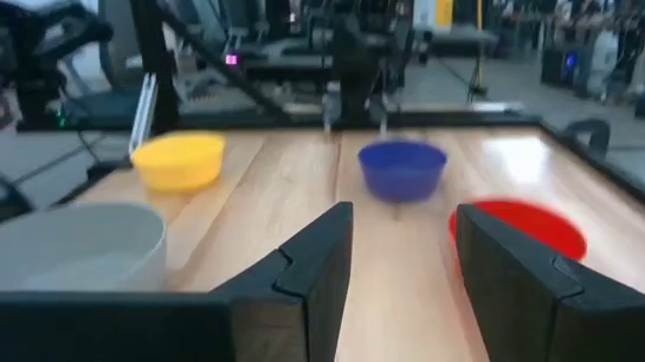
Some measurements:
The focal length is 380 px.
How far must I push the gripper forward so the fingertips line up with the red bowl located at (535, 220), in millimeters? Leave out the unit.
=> 244
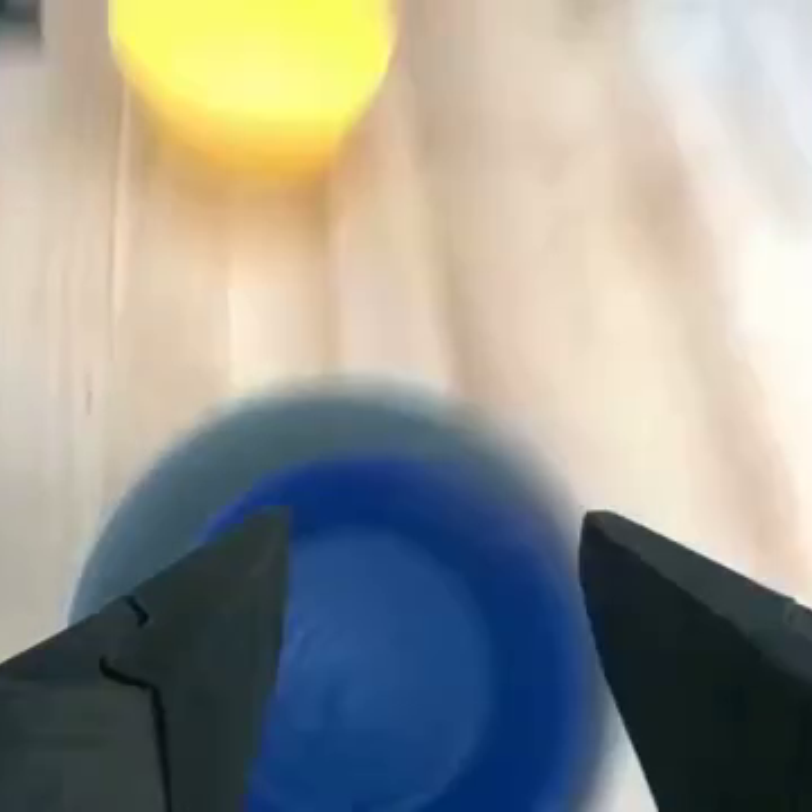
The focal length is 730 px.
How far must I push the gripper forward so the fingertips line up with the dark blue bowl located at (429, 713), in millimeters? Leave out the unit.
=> 87
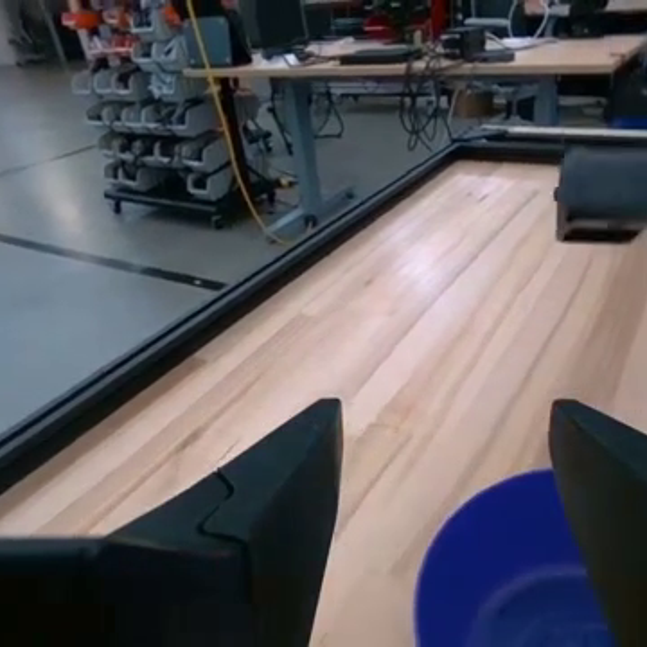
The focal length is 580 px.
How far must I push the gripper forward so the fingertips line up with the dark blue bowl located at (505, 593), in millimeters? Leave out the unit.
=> 83
